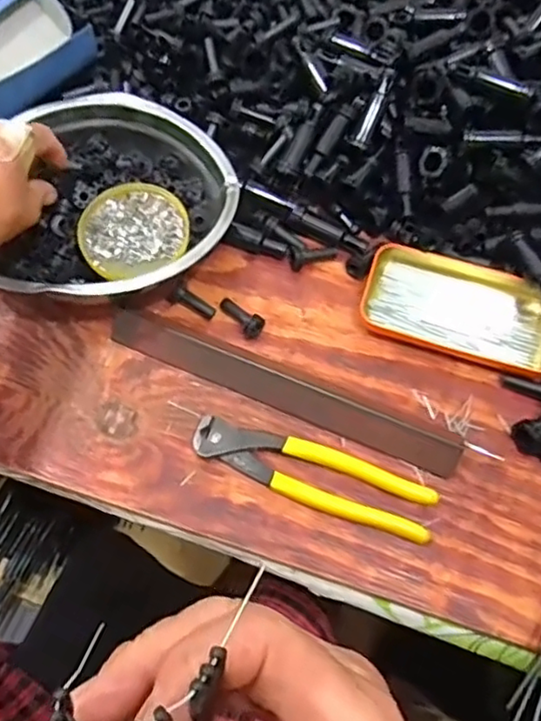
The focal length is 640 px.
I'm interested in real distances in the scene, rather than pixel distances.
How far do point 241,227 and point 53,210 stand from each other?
0.155 metres

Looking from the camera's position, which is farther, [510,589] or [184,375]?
[184,375]

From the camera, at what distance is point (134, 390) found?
47.1 centimetres

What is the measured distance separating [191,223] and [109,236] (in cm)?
6.5

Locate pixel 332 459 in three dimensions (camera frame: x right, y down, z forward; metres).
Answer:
(0.042, 0.068, 0.447)

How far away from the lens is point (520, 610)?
1.391 ft

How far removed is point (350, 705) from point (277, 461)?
273mm

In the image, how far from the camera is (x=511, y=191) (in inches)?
21.10

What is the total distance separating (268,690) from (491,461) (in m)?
0.329

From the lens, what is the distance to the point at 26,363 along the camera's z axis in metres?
0.475

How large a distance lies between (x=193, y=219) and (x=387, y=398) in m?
0.202

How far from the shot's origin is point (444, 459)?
0.458 metres

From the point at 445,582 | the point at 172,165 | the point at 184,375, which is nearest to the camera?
the point at 445,582

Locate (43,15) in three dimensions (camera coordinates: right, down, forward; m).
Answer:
(-0.208, -0.315, 0.561)

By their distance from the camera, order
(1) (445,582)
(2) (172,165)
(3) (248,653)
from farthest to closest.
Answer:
(2) (172,165) → (1) (445,582) → (3) (248,653)

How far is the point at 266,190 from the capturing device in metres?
0.535

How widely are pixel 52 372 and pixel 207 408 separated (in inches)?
4.83

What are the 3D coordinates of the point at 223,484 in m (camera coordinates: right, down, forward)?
(-0.033, 0.086, 0.442)

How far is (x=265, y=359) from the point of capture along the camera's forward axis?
49.1cm

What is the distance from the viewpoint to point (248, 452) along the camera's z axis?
17.60 inches

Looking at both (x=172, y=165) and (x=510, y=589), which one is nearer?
(x=510, y=589)

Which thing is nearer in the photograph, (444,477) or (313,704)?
(313,704)

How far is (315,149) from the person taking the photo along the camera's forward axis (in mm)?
535
